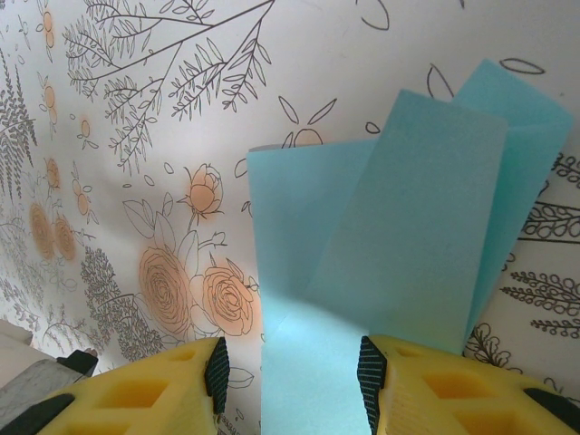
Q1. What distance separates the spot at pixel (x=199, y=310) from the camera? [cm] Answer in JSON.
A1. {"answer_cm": 13.9}

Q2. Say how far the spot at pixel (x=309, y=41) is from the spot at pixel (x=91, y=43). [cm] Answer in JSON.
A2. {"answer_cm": 11.8}

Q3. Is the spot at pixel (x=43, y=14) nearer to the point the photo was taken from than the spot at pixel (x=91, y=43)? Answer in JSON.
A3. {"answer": false}

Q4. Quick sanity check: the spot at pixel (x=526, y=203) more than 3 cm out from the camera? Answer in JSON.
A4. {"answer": true}

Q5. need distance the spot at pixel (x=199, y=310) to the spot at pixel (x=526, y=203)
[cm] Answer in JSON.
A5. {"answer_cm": 11.6}

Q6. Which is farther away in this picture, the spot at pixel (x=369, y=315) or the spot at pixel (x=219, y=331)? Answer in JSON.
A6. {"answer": "spot at pixel (x=219, y=331)"}

